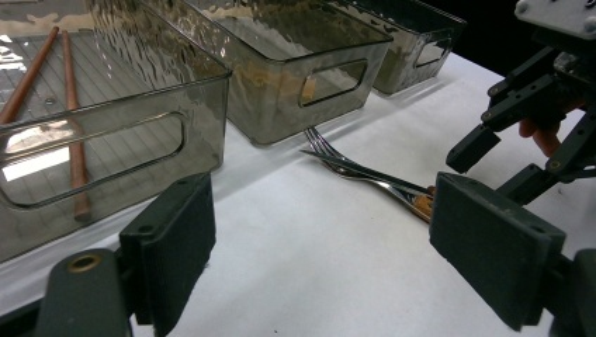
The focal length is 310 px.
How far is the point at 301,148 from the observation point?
10.42 inches

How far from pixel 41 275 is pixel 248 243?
103mm

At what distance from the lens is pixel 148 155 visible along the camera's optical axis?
17.5cm

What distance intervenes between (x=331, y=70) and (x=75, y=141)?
22.1 cm

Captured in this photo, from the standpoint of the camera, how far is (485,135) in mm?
238

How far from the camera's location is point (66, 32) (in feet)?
1.037

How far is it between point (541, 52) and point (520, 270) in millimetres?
229

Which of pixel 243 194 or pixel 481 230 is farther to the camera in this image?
pixel 243 194

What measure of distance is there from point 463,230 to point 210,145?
0.528 ft

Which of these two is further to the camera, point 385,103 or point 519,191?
point 385,103

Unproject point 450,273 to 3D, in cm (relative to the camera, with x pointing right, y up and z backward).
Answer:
(10.1, -6.9, -20.1)

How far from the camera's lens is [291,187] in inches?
9.00

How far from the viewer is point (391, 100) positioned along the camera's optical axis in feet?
1.196

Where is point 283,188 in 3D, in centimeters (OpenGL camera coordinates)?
(-1.1, -1.5, -22.6)

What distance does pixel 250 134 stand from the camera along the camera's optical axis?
0.821ft

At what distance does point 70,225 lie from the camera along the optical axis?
162mm

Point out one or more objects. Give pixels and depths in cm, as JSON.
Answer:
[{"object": "fork", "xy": [331, 150], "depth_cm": 26.3}]

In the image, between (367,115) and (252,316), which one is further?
(367,115)
